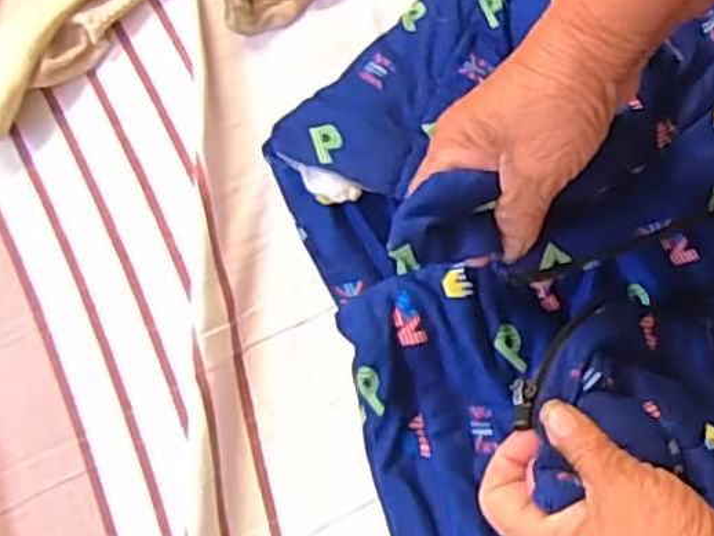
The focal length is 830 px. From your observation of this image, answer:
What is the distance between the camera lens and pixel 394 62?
0.41 m

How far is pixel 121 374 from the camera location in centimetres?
43.8

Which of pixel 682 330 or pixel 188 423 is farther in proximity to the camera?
pixel 188 423

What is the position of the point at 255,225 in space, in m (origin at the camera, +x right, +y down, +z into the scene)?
(-0.051, -0.023, 0.441)

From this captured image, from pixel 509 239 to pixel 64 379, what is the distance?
0.24m

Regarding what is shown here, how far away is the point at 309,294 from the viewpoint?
43.5 centimetres

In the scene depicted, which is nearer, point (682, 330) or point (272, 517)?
point (682, 330)

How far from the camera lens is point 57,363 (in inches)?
17.50

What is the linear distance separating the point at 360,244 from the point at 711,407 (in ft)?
0.60

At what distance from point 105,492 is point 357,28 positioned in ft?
0.88

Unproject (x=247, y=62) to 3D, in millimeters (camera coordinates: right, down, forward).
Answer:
(-58, -112, 455)

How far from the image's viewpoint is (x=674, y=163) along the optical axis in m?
0.37

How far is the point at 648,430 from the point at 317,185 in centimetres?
18.8

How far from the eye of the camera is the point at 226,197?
1.438ft

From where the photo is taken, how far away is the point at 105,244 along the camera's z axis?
17.84 inches

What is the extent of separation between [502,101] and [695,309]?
158mm

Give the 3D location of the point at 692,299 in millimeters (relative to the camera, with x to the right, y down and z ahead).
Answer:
(163, 16, 388)

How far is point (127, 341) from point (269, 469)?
0.315 ft

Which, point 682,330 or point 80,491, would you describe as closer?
point 682,330

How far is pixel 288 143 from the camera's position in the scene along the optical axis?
1.375ft

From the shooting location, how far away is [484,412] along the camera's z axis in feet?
1.33
